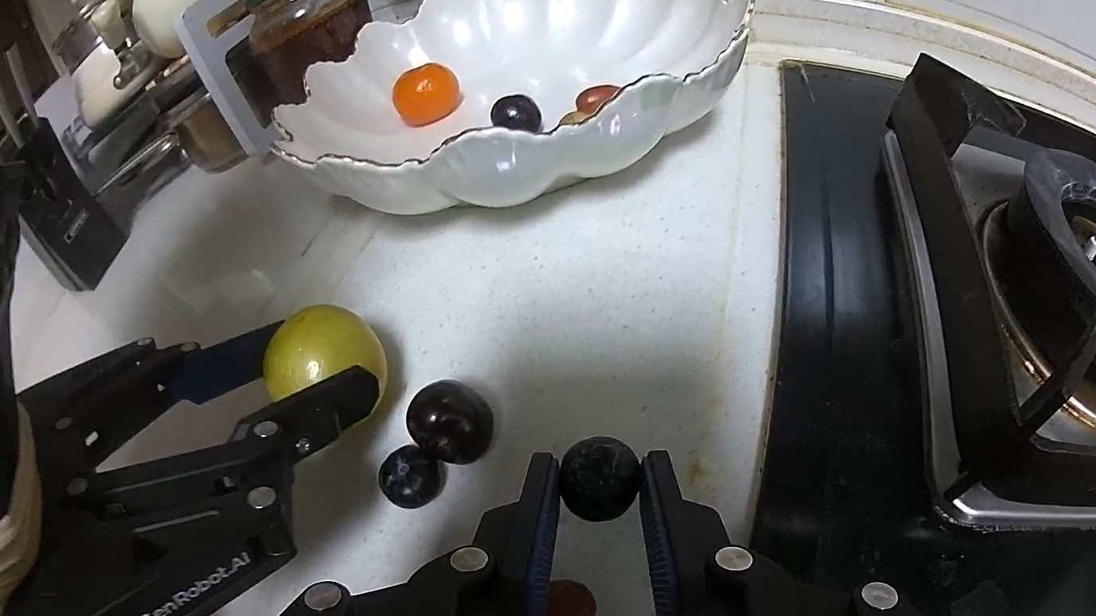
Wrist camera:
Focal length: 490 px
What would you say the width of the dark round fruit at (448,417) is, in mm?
About 29 mm
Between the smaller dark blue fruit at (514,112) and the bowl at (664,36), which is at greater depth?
The bowl
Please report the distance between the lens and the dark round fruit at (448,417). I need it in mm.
About 146 mm
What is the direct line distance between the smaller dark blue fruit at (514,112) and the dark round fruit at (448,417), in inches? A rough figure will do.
About 7 in
